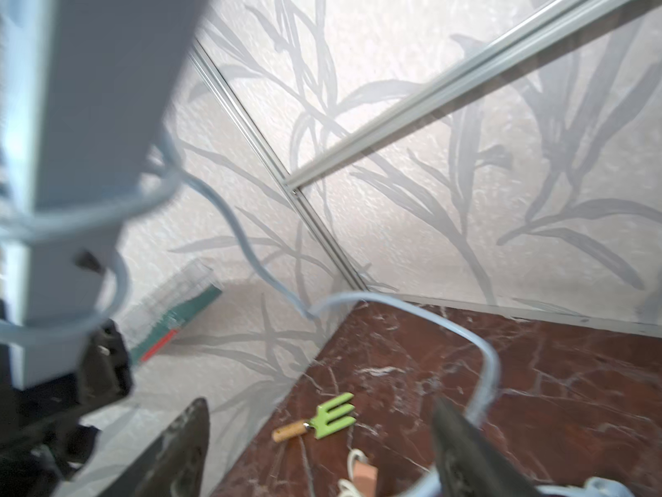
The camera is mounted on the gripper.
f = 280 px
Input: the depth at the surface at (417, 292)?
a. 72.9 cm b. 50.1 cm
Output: a. 72.9 cm
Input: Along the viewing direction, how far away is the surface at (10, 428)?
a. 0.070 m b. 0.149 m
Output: b. 0.149 m
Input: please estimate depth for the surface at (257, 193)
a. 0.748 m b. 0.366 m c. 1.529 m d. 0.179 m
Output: a. 0.748 m
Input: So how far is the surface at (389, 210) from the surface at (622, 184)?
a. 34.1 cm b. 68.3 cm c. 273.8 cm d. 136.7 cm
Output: a. 34.1 cm
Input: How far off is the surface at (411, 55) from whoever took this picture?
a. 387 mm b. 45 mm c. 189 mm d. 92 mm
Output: a. 387 mm
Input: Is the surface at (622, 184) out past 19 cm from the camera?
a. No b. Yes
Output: b. Yes
